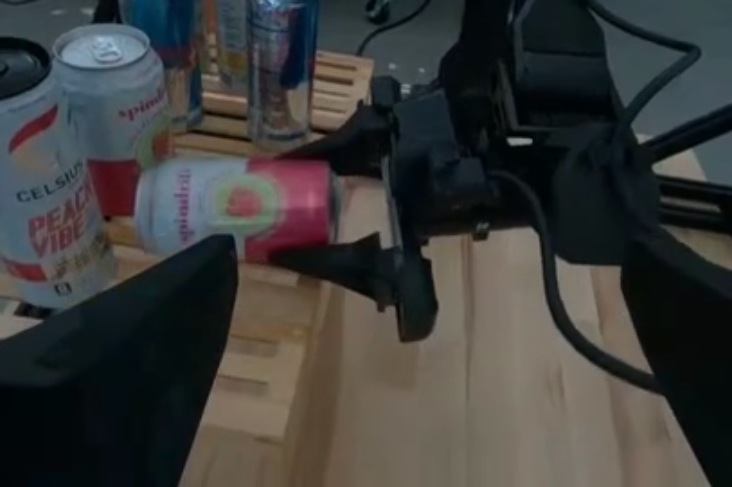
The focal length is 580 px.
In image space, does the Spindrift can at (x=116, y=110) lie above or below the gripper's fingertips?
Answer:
above
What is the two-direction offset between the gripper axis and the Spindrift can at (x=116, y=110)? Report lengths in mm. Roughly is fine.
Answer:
left: 179; down: 31
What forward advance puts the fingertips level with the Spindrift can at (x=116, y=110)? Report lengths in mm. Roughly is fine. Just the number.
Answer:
246
